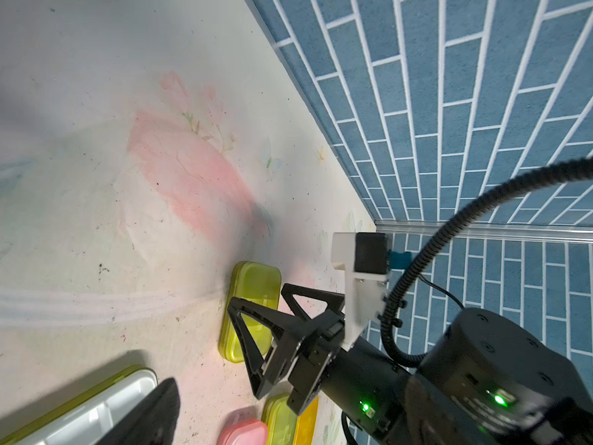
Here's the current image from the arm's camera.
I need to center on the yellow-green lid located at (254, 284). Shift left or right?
Easy: left.

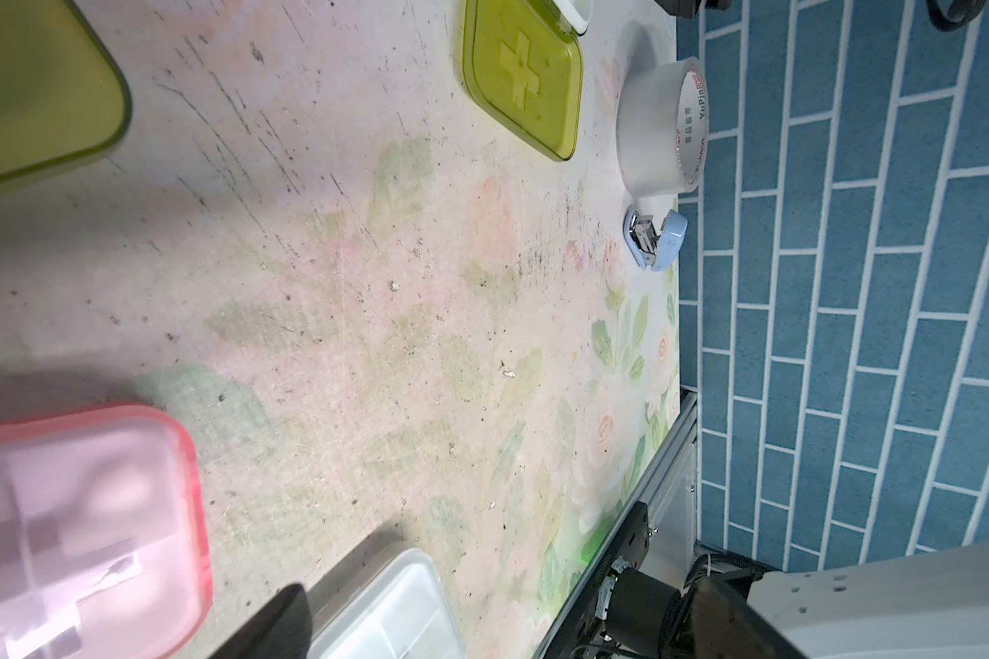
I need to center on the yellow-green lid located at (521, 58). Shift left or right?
Easy: right.

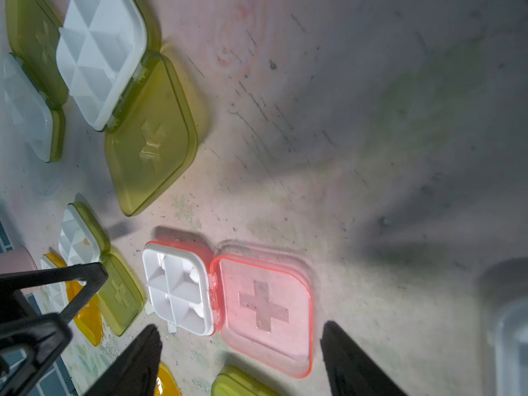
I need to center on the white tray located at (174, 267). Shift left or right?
Easy: left.

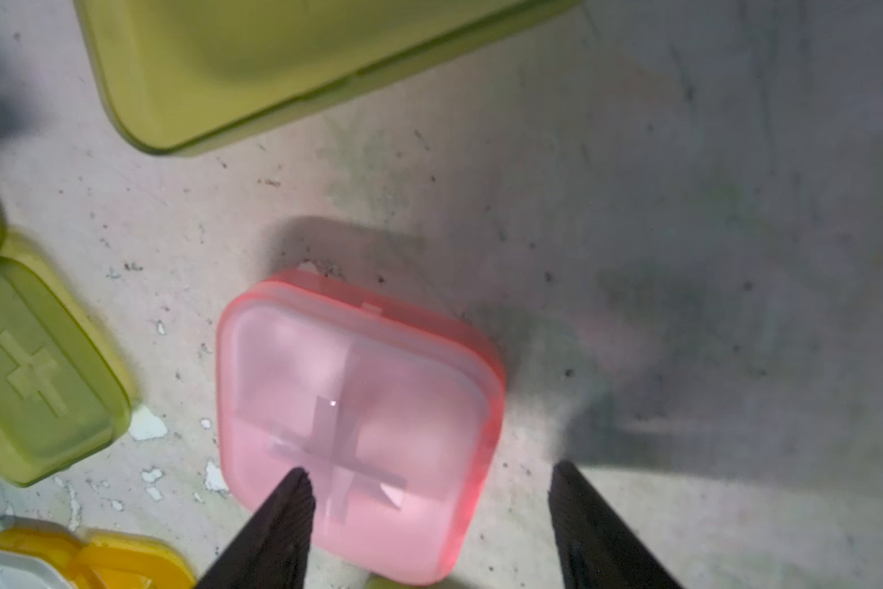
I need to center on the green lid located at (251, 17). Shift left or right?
Easy: left.

